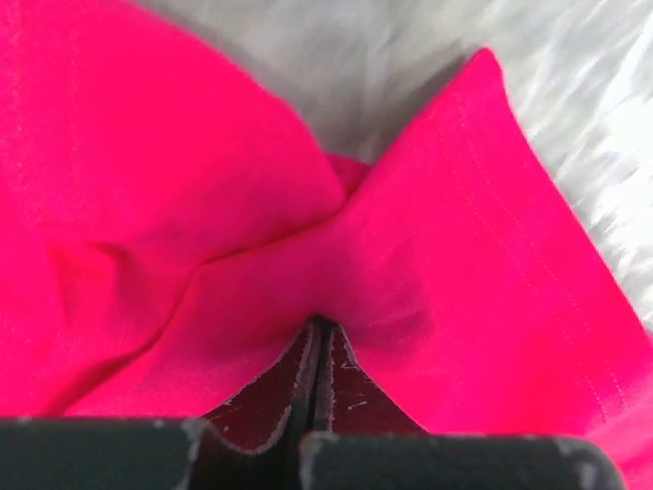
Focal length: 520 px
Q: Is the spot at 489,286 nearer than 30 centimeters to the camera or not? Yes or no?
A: yes
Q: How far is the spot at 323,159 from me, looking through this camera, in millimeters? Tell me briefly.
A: Looking through the camera, the spot at 323,159 is about 125 millimeters away.
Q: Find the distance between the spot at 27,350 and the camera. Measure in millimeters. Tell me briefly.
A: The range from the camera to the spot at 27,350 is 126 millimeters.
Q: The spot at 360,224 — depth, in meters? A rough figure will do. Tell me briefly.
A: Measured from the camera, the spot at 360,224 is 0.13 meters away.
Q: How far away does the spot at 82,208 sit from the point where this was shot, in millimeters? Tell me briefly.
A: The range from the camera to the spot at 82,208 is 114 millimeters.
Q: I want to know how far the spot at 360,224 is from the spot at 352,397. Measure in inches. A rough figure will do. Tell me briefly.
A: The straight-line distance between the spot at 360,224 and the spot at 352,397 is 2 inches.
